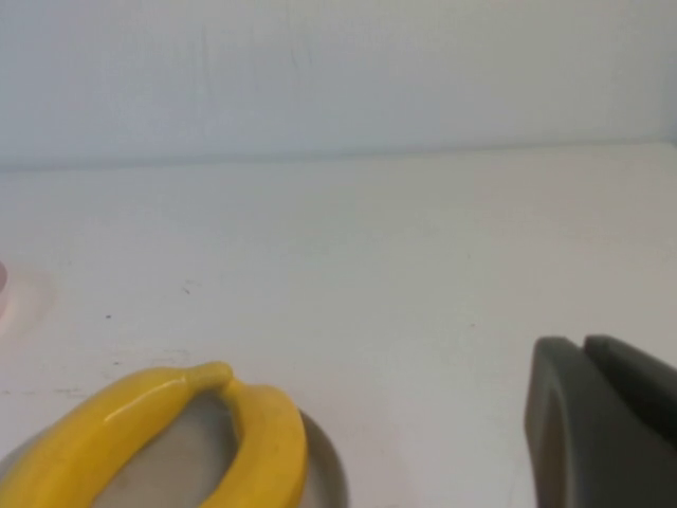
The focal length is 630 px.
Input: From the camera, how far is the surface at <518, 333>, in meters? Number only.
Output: 0.423
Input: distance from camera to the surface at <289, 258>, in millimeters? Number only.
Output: 510
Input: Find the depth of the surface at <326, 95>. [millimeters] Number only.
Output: 672
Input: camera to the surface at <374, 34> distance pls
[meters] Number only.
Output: 0.642
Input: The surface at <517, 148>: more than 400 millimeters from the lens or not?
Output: yes
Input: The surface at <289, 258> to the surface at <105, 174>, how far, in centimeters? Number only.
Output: 26.9
